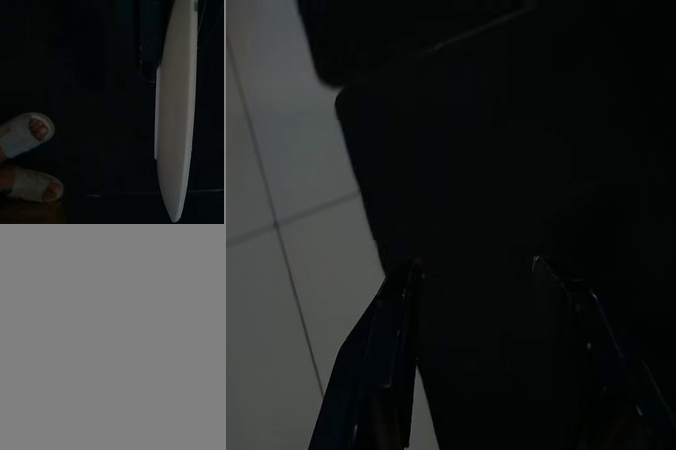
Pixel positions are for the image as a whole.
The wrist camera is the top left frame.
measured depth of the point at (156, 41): 7.5 cm
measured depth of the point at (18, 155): 80.0 cm
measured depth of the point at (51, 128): 74.5 cm
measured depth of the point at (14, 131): 73.0 cm
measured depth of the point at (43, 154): 78.7 cm
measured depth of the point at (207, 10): 6.4 cm
